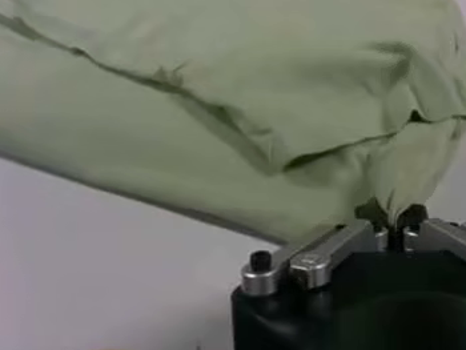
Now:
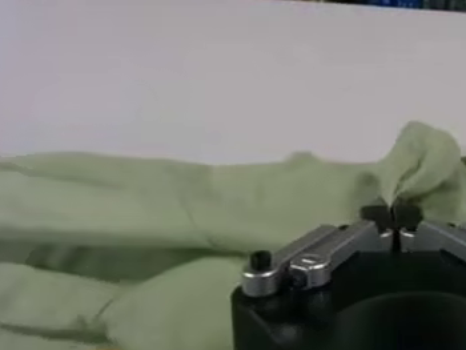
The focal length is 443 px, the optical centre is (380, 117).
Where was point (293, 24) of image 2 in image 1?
out of view
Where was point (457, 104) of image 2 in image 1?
out of view
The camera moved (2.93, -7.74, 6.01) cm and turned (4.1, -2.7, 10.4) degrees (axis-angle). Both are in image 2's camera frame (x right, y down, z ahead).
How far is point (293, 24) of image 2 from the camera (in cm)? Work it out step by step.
In image 1: out of view, so can't triangulate
Depth ≈ 50.7 cm
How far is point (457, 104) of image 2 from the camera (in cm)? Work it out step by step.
In image 1: out of view, so can't triangulate
Depth ≈ 39.2 cm
